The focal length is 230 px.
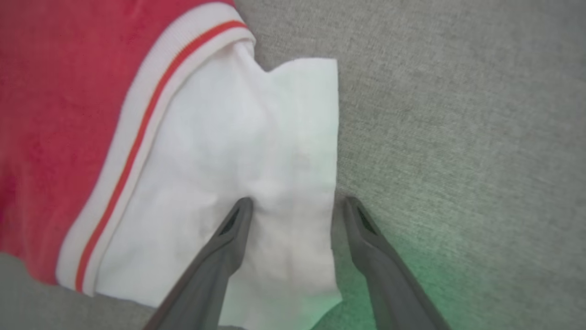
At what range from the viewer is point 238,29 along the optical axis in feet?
0.32

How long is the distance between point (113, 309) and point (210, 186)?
8.1 cm

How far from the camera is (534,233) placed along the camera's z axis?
0.295 ft

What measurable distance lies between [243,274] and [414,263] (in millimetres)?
72

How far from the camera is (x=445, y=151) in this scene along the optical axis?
9.8 cm

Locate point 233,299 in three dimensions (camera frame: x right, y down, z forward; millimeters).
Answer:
(-25, 58, 98)

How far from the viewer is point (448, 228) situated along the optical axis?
0.308 feet

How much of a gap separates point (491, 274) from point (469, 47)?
0.332ft

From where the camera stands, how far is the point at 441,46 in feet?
0.35

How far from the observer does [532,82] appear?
0.327 ft

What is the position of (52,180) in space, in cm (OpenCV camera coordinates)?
(-11.7, 0.8, 10.6)

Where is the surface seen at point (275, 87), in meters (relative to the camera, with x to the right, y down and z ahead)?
(-0.008, -0.034, 0.101)

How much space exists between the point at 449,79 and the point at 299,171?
81 millimetres

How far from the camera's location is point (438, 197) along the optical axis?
3.77 inches

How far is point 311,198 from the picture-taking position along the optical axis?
0.10 meters

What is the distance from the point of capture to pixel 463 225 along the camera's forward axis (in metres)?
0.09

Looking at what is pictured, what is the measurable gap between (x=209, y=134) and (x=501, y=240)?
0.13 meters

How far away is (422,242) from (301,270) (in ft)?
0.17
